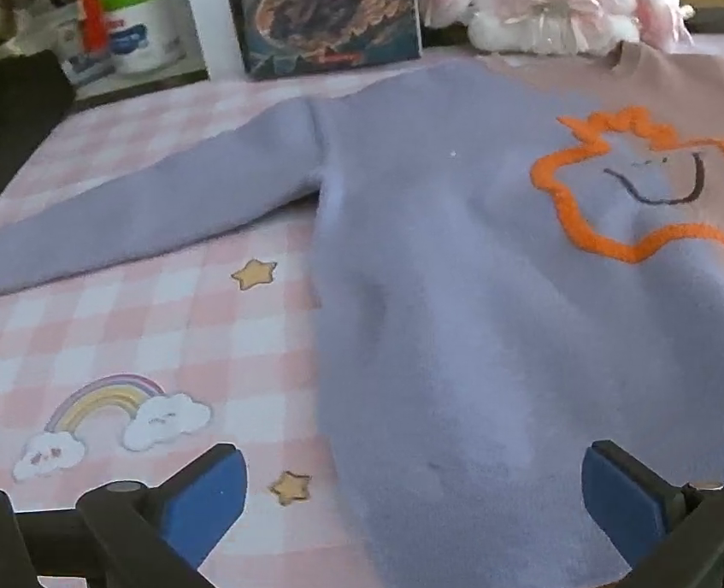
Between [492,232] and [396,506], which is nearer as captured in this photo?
[396,506]

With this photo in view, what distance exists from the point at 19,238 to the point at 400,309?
1.014ft

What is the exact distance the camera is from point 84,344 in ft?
1.063

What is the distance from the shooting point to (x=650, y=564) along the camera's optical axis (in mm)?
70

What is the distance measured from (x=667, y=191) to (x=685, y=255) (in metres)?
0.068

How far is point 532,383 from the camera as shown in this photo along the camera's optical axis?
0.245 metres

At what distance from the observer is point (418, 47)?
0.533 m

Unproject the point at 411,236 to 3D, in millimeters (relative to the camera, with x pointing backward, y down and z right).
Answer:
(-329, -30, 25)

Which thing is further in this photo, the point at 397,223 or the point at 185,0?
the point at 185,0

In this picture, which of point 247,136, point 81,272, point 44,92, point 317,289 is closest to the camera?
point 317,289

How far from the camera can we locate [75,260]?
0.386 m

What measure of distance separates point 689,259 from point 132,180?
37.9 cm

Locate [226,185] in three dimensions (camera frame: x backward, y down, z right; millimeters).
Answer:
(-411, -71, -90)

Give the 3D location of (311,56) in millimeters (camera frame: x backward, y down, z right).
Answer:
(-559, -218, -49)

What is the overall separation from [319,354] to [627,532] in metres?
0.188

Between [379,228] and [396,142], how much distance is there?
3.72 inches

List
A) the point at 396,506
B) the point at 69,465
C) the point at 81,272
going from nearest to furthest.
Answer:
the point at 396,506, the point at 69,465, the point at 81,272

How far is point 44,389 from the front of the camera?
0.992ft

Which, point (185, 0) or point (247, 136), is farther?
point (185, 0)

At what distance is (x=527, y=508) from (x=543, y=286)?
0.119 meters

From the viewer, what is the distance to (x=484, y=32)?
0.535 m

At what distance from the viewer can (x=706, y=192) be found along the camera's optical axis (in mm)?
327

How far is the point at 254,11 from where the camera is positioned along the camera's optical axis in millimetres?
551
